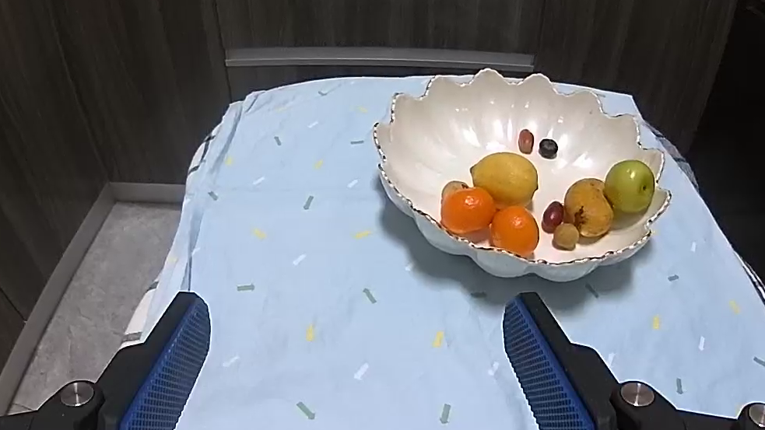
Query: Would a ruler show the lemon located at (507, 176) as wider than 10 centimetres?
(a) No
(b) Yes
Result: a
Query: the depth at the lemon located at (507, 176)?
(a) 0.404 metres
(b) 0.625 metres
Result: a
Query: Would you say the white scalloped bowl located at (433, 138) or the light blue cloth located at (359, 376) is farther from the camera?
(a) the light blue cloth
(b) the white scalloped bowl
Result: b
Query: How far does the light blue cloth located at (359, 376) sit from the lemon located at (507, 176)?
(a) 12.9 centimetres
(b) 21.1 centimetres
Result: b
